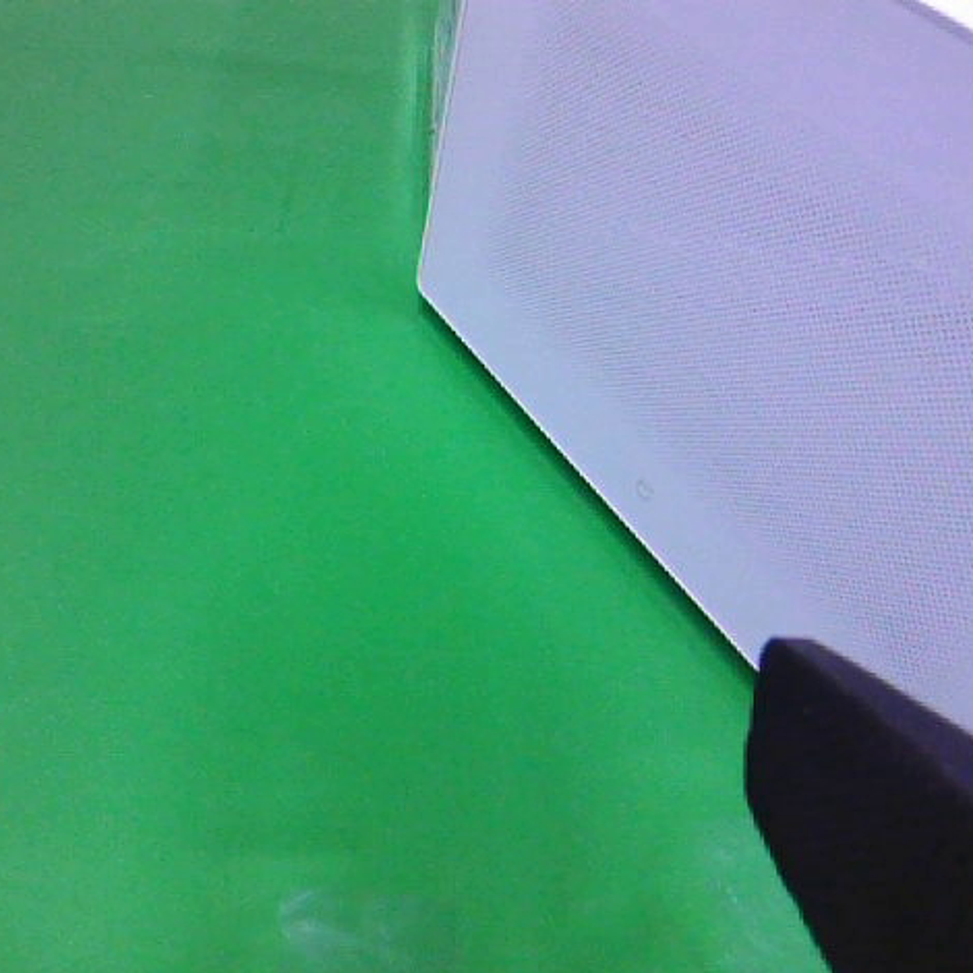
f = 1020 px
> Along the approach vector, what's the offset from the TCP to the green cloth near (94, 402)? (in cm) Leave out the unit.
36.3
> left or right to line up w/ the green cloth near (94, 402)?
left
